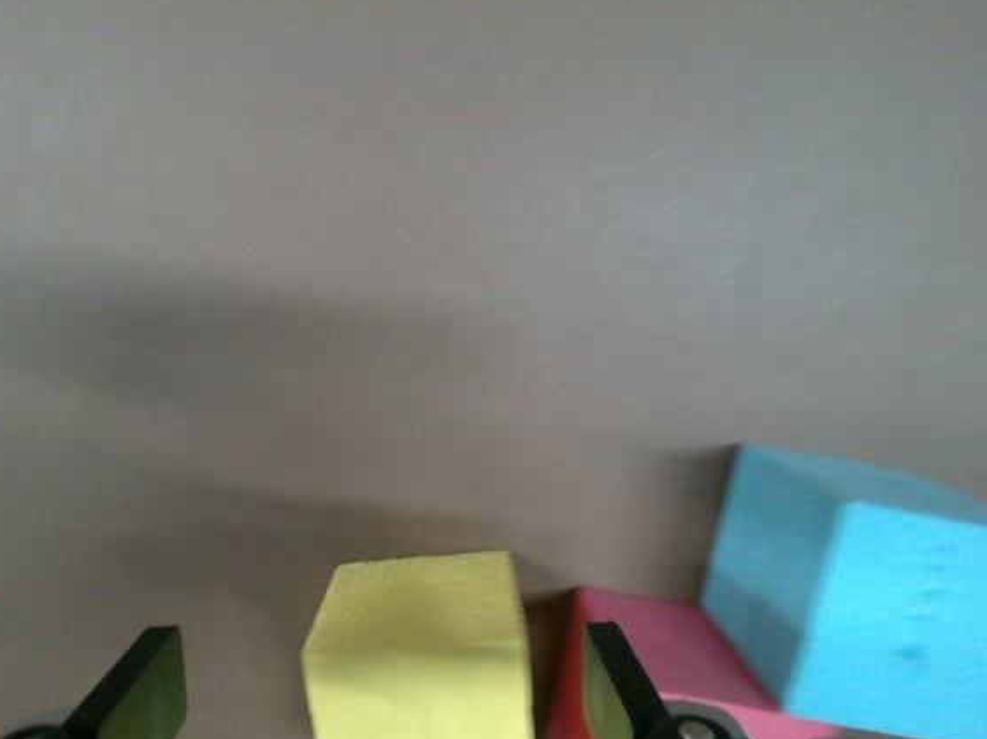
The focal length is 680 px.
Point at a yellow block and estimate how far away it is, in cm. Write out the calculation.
Position in the image: (422, 681)
Endpoints: (306, 693), (530, 676)
Size in the image = √((530 - 306)² + (693 - 676)²) = 225 px
Real size ≈ 5.5 cm
Distance from the camera = focal length · real size / size in the image = 680 · 5.5 / 225 = 16.6 cm
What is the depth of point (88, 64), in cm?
21.1
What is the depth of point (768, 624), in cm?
18.7
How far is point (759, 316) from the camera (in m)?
0.216
